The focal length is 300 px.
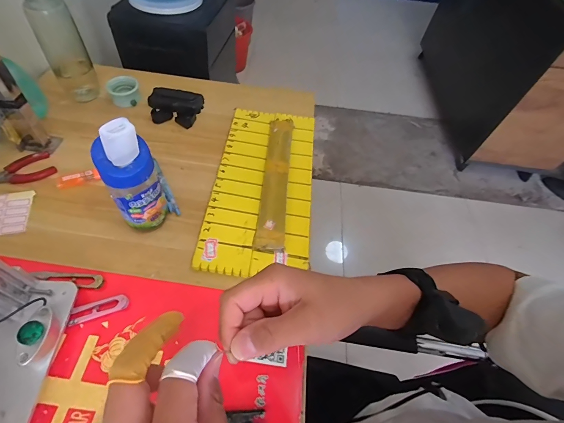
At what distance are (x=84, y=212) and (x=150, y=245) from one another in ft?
0.421

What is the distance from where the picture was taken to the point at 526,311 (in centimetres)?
32.0

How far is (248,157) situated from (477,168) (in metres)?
1.414

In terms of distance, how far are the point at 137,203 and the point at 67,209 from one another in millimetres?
169

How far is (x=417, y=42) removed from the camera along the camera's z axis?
1.949m

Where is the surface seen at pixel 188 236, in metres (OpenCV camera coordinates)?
(-0.142, 0.037, 0.445)

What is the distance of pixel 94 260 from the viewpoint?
1.343 ft

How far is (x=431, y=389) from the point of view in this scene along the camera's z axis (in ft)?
1.782

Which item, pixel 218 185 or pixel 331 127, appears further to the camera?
pixel 331 127

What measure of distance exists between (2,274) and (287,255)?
0.334 m

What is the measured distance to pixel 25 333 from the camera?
29.7 cm

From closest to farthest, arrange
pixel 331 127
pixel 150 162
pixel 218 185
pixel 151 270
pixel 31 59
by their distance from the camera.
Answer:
pixel 150 162
pixel 151 270
pixel 218 185
pixel 31 59
pixel 331 127

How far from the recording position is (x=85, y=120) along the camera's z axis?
0.551 m

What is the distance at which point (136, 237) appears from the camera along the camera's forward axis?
1.435 feet

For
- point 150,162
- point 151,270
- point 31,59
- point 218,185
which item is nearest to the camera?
point 150,162

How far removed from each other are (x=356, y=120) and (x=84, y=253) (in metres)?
1.581

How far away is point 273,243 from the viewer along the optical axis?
440mm

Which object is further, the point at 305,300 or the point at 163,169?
the point at 163,169

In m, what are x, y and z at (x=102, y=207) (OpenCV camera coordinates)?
(-0.289, -0.007, 0.459)

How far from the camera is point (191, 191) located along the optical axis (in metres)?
0.490

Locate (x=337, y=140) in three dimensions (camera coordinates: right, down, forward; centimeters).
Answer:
(30.1, -39.2, 165.4)

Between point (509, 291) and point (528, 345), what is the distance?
0.066 metres

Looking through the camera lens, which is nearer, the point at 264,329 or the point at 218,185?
the point at 264,329
